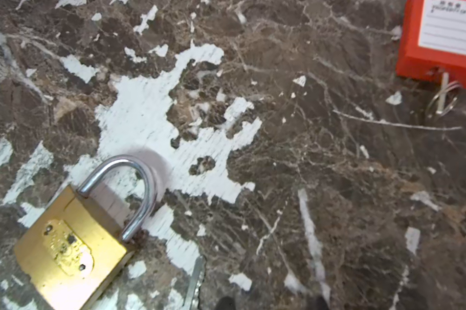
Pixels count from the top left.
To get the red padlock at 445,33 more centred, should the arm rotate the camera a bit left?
no

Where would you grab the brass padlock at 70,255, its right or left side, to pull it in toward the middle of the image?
right

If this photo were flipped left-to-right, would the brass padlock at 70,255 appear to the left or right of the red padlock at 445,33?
right

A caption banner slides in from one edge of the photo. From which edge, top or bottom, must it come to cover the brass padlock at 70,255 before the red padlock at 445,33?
bottom

